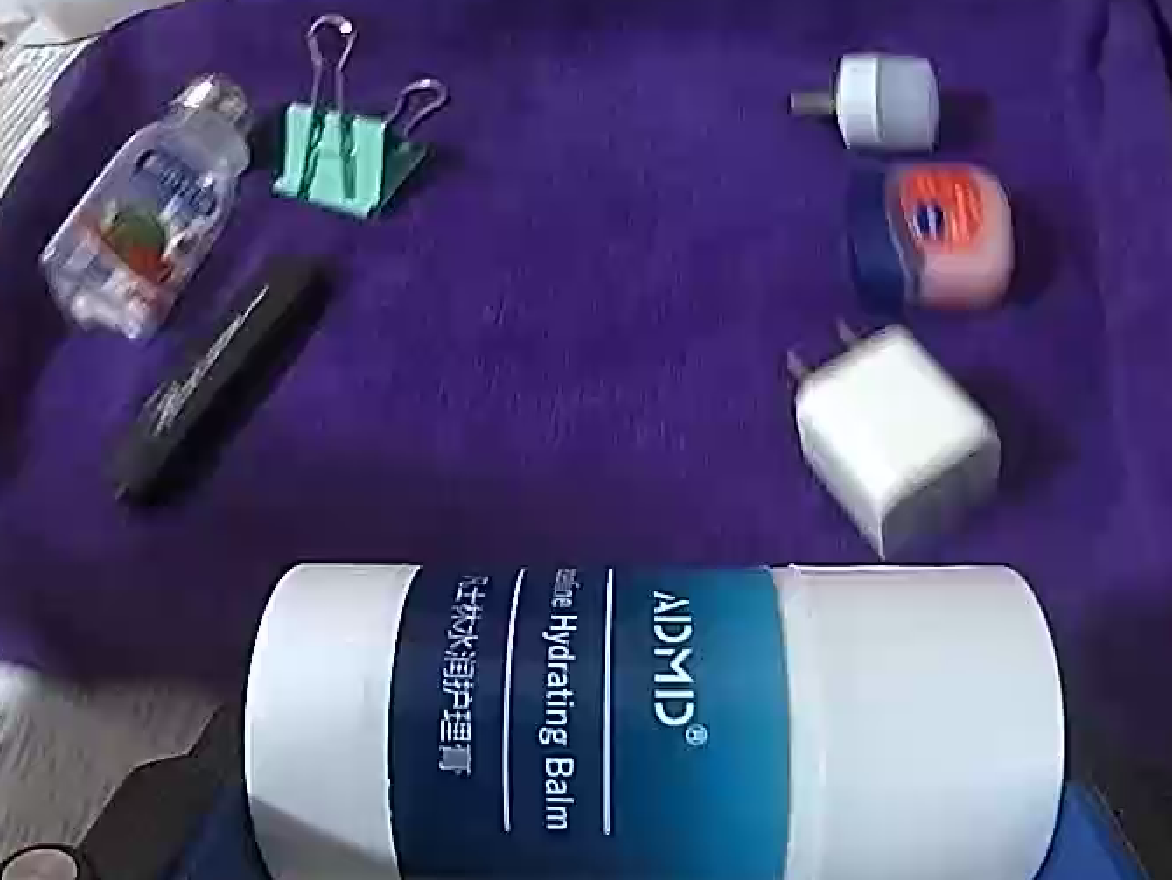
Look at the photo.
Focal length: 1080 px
Q: To sit in the horizontal centre of the image, should the white charger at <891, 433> move right or left?
A: left
Q: Pretend the robot grabs the white charger and brings it to the fuzzy purple towel at <541, 363>. Does the gripper carry it left or right in the frame?
A: left
Q: Would the gripper, opening to 7 cm, be wide enough for the white charger? Return a boolean.
A: true
